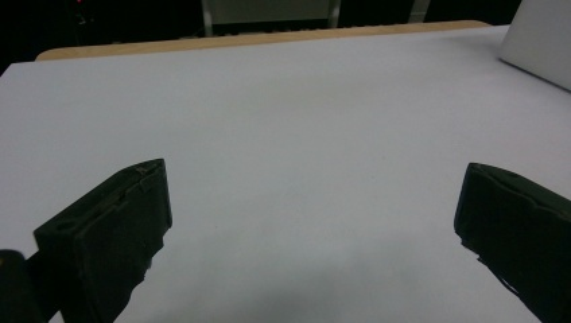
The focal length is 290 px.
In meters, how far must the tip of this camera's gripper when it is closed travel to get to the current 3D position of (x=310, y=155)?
0.115

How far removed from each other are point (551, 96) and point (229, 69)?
0.366 meters

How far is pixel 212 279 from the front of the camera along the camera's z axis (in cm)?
14.9

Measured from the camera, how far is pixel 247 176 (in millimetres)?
206

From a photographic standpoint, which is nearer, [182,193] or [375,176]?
[182,193]

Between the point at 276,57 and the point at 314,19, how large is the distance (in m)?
1.623

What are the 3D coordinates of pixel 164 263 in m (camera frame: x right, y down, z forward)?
(-0.064, 0.054, 0.154)

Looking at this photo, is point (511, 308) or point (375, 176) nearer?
point (511, 308)

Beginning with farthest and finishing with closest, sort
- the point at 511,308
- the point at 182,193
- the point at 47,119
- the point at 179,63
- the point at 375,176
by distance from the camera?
1. the point at 179,63
2. the point at 47,119
3. the point at 375,176
4. the point at 182,193
5. the point at 511,308

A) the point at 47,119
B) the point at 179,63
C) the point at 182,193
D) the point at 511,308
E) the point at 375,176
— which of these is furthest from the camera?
the point at 179,63

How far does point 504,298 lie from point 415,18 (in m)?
2.846

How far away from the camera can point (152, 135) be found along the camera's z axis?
0.236 meters

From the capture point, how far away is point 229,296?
0.143 meters

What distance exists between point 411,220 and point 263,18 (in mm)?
1743

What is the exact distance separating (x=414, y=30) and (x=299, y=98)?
1.238 feet

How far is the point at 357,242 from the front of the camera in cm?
17.0

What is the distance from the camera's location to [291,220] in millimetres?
180

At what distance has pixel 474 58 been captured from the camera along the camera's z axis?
0.402m

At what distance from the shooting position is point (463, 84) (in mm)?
339

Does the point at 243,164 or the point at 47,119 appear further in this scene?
the point at 47,119

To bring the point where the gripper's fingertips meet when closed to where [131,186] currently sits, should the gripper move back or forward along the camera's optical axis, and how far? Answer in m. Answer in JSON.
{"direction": "back", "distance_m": 0.042}

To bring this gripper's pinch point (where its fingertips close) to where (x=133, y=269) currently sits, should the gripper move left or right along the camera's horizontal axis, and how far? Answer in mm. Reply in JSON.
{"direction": "left", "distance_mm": 47}

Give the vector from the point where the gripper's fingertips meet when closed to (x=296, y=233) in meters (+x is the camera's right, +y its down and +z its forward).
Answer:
(-0.003, 0.035, 0.059)

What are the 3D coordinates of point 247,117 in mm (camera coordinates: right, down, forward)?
(-34, -40, 262)

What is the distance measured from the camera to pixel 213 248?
0.533 feet

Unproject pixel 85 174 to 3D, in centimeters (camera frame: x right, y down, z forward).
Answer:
(-13.7, 0.8, 19.9)

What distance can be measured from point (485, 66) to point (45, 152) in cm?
48.6
